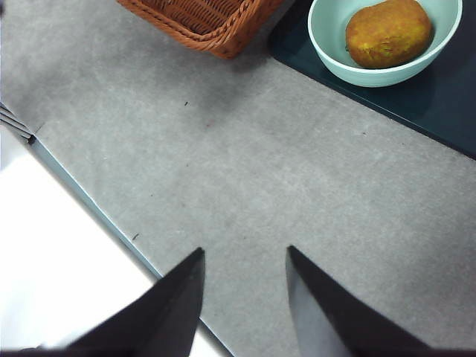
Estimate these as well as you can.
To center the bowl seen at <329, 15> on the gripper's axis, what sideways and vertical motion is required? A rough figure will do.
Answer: right 8 cm, up 10 cm
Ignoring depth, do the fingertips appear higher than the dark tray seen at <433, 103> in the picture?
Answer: no
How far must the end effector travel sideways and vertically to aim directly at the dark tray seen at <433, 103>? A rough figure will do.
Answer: right 17 cm, up 2 cm
